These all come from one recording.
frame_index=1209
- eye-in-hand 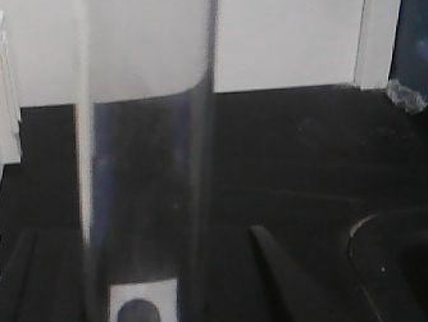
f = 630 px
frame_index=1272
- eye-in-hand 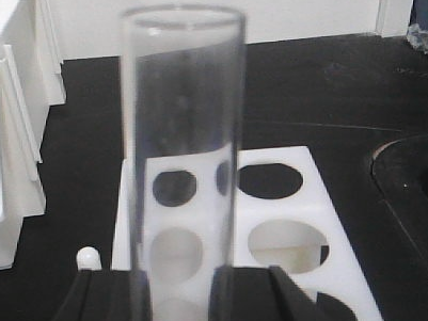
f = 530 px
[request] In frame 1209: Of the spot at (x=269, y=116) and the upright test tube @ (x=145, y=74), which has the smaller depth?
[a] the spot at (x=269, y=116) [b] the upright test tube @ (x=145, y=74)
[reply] b
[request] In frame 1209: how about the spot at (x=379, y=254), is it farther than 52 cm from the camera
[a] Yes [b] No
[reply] b
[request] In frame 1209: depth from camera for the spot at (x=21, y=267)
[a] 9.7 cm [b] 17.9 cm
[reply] a
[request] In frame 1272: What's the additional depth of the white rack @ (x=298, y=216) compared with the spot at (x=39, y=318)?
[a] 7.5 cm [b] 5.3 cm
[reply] b
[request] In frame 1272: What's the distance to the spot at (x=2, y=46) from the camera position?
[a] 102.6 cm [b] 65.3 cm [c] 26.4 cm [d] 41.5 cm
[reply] c
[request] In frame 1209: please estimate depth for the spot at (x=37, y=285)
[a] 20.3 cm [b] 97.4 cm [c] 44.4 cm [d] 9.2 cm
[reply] d
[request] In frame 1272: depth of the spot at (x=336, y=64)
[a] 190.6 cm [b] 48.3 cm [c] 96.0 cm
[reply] b
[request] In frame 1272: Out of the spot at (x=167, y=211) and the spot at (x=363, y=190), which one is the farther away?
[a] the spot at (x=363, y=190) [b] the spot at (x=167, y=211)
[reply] a
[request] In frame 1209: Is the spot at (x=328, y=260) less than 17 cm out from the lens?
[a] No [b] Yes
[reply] a
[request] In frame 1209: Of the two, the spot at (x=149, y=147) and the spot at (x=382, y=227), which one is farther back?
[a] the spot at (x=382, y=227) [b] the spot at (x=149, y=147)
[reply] a
